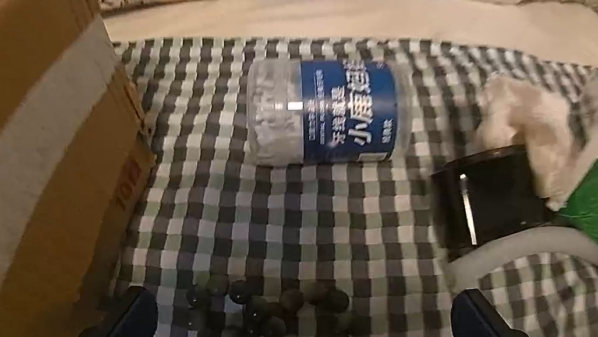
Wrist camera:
[request] To drag the blue label across to the brown cardboard box near x=2, y=158, does it go up or down in the image?
[reply] Down.
[request] To get to the blue label, must the brown cardboard box near x=2, y=158 move right or left in the picture?
[reply] Right.
[request] Does moving the brown cardboard box near x=2, y=158 to where the white tissue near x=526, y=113 is mean moving it farther from the camera or closer to the camera?
[reply] Farther.
[request] To bring the brown cardboard box near x=2, y=158 to the white tissue, should the robot move it toward the left or the right side of the image?
[reply] Right.
[request] is the blue label narrow enough for a gripper opening of 10 centimeters?
[reply] Yes.
[request] From where the camera sits, is the brown cardboard box near x=2, y=158 farther or closer than the blue label?
[reply] Closer.
